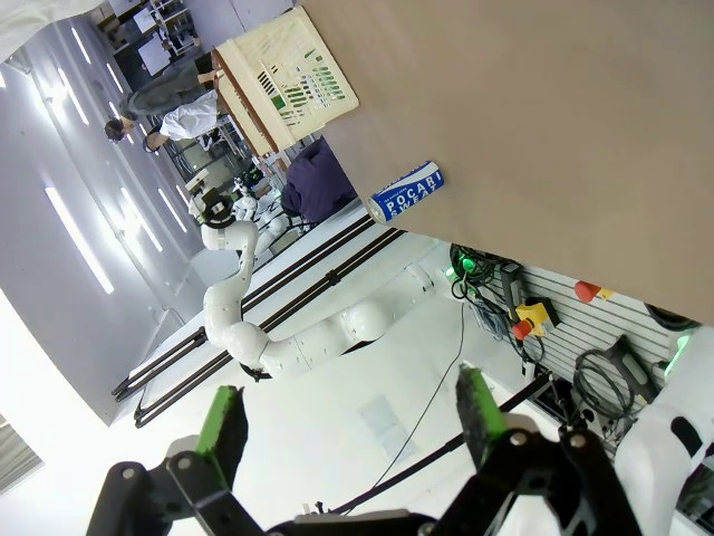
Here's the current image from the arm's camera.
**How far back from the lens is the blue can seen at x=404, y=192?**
Approximately 0.66 m.

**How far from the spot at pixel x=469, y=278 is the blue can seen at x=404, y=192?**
Approximately 0.46 m.

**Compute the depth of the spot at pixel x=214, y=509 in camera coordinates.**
Approximately 0.09 m.

